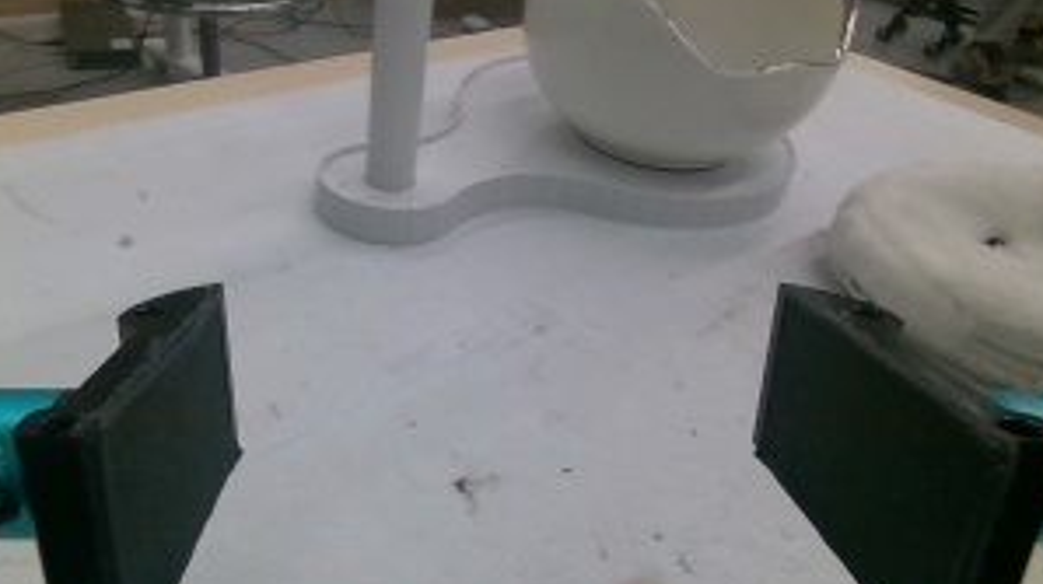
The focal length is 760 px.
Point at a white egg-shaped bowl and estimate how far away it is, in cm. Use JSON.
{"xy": [754, 33], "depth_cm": 35.5}
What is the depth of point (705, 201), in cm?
32.2
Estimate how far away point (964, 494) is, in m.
0.070
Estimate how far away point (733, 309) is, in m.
0.285
